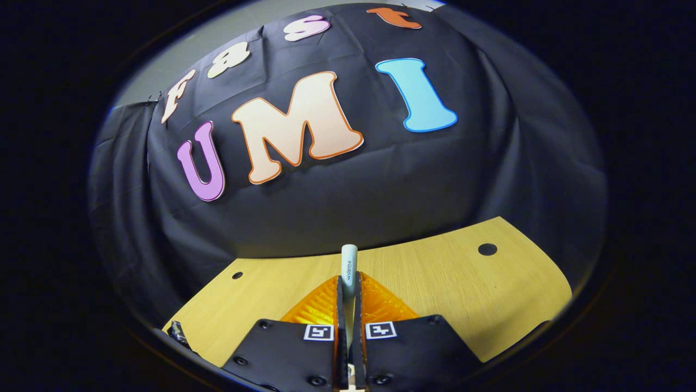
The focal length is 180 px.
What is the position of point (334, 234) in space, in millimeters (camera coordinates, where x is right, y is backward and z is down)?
(-43, -542, 123)

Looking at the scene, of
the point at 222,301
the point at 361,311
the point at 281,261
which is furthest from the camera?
the point at 281,261

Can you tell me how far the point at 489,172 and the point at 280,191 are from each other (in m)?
0.680

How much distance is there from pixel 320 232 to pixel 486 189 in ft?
1.907

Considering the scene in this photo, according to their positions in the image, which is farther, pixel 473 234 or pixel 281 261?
pixel 281 261

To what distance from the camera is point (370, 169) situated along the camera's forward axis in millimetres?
460

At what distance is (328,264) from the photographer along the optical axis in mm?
515

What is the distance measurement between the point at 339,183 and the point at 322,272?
301 mm

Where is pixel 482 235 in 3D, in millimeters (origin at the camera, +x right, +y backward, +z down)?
(390, -392, 115)

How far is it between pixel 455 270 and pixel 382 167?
0.353 meters

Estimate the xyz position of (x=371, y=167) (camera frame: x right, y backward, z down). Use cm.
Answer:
(6.3, -45.9, -9.9)

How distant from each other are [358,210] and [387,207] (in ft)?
0.281

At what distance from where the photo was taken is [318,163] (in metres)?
0.462

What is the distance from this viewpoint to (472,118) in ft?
1.227

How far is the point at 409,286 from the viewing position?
0.334 metres

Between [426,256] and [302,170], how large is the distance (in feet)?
1.425

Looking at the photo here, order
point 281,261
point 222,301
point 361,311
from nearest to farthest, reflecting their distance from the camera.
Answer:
point 361,311 → point 222,301 → point 281,261

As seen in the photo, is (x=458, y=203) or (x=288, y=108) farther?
(x=458, y=203)

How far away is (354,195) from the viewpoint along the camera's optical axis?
0.489 meters

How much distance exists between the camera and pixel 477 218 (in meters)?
0.491

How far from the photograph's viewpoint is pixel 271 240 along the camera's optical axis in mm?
563

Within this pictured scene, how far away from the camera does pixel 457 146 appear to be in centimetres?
41.3

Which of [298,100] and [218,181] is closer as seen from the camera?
[298,100]
